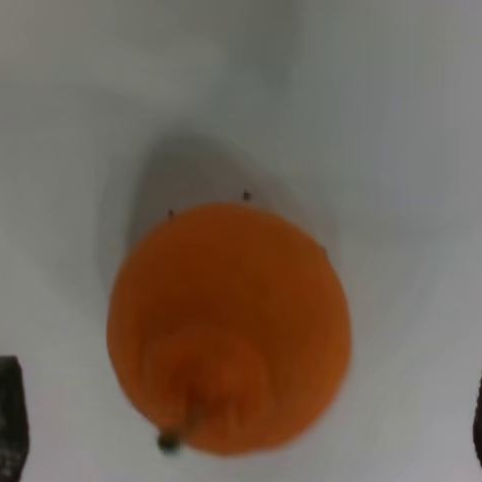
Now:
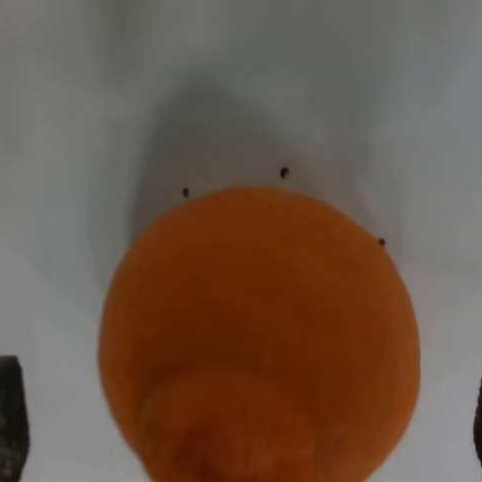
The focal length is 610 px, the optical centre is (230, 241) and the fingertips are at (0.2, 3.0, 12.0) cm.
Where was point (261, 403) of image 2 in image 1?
[231, 348]
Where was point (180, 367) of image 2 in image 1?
[172, 325]
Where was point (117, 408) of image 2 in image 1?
[122, 368]
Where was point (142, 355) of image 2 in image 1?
[142, 322]
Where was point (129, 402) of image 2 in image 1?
[132, 356]
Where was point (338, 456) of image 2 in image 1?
[288, 391]
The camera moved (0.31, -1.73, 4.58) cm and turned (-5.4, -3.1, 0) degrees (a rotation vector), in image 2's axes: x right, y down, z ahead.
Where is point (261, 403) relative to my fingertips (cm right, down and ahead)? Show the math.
In image 1: (231, 348)
Lens distortion: small
Without the rotation = (231, 348) rotated by (5.4, 3.1, 0) degrees = (264, 290)
Disparity in y = 290 − 403 = -113 px
Pixels from centre = 290 − 241 = 49 px
Depth = (focal length × move down − pixels from centre × move ahead) / disparity = (610 × (-1.73) − 49 × 4.58) / (-113) = (-1055.3 − 224.42) / (-113) = -1279.72 / (-113) = 11.3 cm
Right of the camera = (x − centre x) × depth / focal length = (261 − 230) × 11.3 / 610 = 0.6 cm
Down from the camera = (y − centre y) × depth / focal length = (403 − 241) × 11.3 / 610 = 3.0 cm
Offset = (right, down, depth) − fingertips = (0.6, 3.0, 11.3) − (0.2, 3.0, 12.0) = (0.4, 0.0, -0.7) cm
Would closing now pinch that exact spot? yes
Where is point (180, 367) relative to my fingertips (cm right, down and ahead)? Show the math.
In image 1: (172, 325)
Lens distortion: small
Without the rotation = (172, 325) rotated by (5.4, 3.1, 0) degrees = (206, 267)
Disparity in y = 267 − 367 = -100 px
Pixels from centre = 267 − 241 = 26 px
Depth = (focal length × move down − pixels from centre × move ahead) / disparity = (610 × (-1.73) − 26 × 4.58) / (-100) = (-1055.3 − 119.08) / (-100) = -1174.38 / (-100) = 11.7 cm
Right of the camera = (x − centre x) × depth / focal length = (180 − 230) × 11.7 / 610 = -1.0 cm
Down from the camera = (y − centre y) × depth / focal length = (367 − 241) × 11.7 / 610 = 2.4 cm
Offset = (right, down, depth) − fingertips = (-1.0, 2.4, 11.7) − (0.2, 3.0, 12.0) = (-1.2, -0.6, -0.3) cm
Would closing now pinch that exact spot? yes
